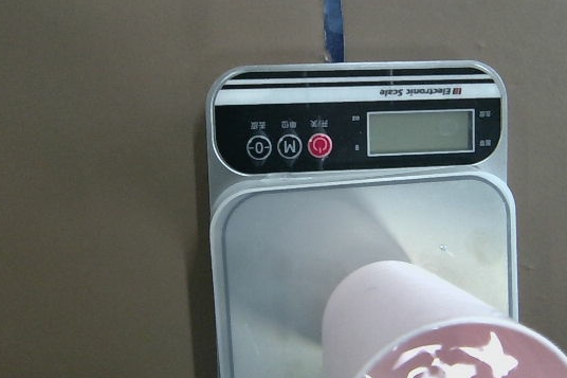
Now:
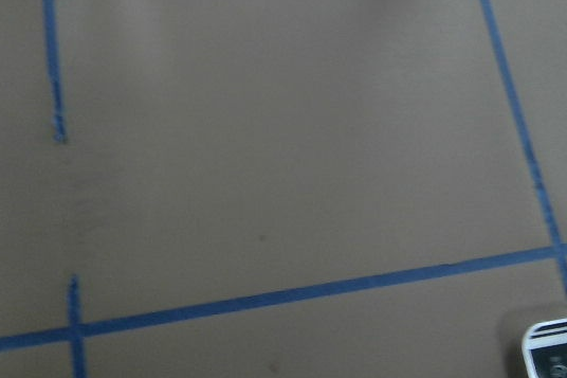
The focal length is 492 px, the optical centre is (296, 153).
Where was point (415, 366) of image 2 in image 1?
[43, 112]
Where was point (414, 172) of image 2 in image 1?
out of view
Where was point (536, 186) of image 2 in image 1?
out of view
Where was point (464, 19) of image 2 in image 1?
out of view
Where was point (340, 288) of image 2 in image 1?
out of view
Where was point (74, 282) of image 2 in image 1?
out of view
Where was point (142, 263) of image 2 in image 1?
out of view
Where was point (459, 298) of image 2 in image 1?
[138, 17]
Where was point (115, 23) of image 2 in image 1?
out of view
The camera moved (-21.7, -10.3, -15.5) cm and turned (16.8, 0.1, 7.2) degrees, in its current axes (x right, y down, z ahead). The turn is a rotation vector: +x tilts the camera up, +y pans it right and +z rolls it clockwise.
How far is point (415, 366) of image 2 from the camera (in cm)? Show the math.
In image 1: (43, 112)
Lens distortion: small
Corrected for the turn = (43, 112) rotated by (-16.8, -0.1, -7.2) degrees = (41, 291)
Shift in x = 41 - 415 = -374 px
Pixels from centre = 41 - 296 = -255 px
Depth = (focal length * move right - pixels from centre * move ahead) / shift = (492 * (-21.7) - (-255) * (-15.5)) / (-374) = (-10676.4 - 3952.5) / (-374) = -14628.9 / (-374) = 39.1 cm
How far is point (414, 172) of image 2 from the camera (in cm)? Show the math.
In image 1: out of view, so can't triangulate
Depth ~ 42.9 cm
